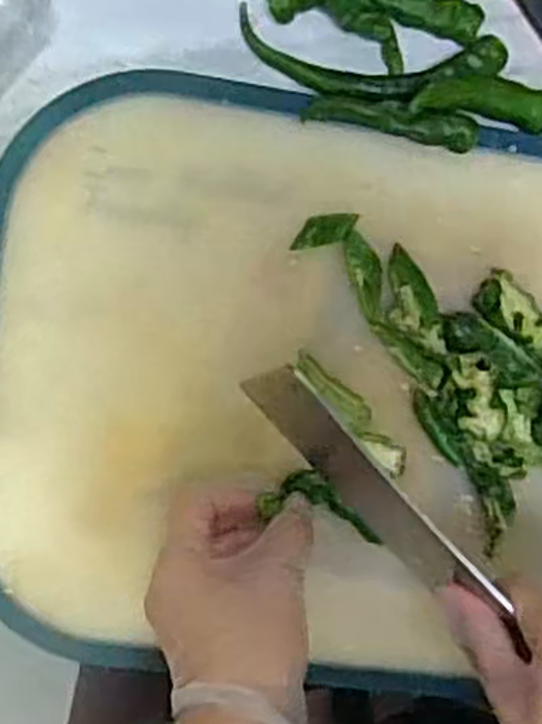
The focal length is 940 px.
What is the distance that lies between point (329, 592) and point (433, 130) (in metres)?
0.25

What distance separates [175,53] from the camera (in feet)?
1.66

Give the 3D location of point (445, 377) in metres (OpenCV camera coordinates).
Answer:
(0.091, 0.008, 0.482)

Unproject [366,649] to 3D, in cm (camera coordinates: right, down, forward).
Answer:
(5.0, 15.2, 49.1)

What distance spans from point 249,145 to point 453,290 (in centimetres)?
13.0

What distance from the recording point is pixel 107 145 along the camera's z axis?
0.48 m

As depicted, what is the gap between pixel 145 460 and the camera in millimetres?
486

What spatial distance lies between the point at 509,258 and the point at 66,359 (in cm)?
23.8

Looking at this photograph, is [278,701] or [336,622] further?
[336,622]

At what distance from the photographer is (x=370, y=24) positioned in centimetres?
48.8

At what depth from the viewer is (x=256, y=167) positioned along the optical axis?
1.584ft

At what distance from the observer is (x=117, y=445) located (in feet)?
1.59

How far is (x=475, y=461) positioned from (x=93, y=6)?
0.31 meters

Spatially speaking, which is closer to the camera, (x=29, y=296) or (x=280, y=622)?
(x=280, y=622)

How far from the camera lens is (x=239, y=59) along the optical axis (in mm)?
506

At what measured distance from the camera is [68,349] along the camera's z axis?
483 mm

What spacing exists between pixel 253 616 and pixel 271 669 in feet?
0.08

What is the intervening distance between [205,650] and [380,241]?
22.3cm

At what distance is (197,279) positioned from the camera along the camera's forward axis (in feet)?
1.60

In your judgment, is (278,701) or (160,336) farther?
(160,336)

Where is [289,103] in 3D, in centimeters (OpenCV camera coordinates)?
(1.0, -13.3, 48.9)
